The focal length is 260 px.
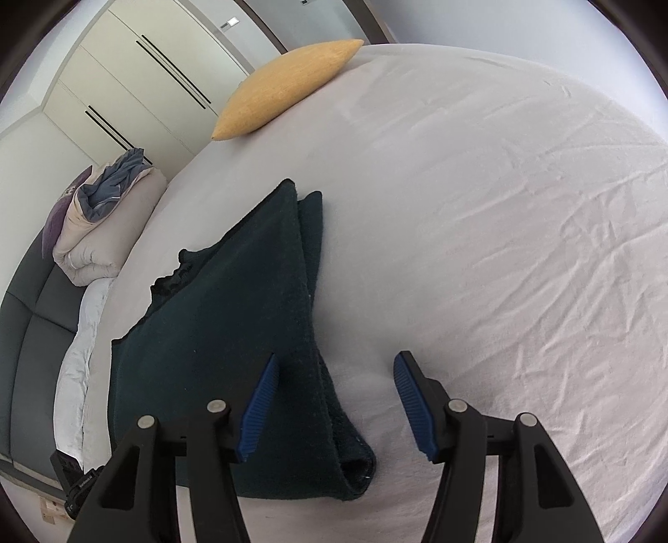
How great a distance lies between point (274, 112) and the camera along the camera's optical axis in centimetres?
48.7

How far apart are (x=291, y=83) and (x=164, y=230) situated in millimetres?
502

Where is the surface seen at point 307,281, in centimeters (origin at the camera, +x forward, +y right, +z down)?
(15.5, -1.5, -0.2)

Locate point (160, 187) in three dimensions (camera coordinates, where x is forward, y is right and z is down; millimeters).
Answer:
(1126, -972, -553)

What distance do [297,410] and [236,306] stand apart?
94 mm

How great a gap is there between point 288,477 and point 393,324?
0.308 feet

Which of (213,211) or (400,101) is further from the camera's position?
(213,211)

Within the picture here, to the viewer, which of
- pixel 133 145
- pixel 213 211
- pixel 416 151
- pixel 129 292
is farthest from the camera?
pixel 133 145

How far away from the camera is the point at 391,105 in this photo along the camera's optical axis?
244mm

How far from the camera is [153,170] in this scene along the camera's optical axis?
3.470ft

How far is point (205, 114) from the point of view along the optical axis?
1.66 metres

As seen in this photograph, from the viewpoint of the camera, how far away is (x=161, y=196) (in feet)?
3.74

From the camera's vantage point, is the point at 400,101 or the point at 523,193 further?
the point at 400,101

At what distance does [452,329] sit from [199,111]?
2.47m

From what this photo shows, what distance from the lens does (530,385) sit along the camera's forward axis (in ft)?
0.24

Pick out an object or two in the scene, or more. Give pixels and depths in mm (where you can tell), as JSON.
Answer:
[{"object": "yellow cushion", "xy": [288, 84], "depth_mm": 439}, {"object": "rolled duvet", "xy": [105, 226]}, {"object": "wide bed", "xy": [501, 209], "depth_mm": 115}, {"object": "dark grey sofa", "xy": [29, 334]}, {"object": "built-in wardrobe", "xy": [138, 84]}]

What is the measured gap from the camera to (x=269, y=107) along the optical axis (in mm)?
468

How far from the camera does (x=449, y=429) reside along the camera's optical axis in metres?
0.07
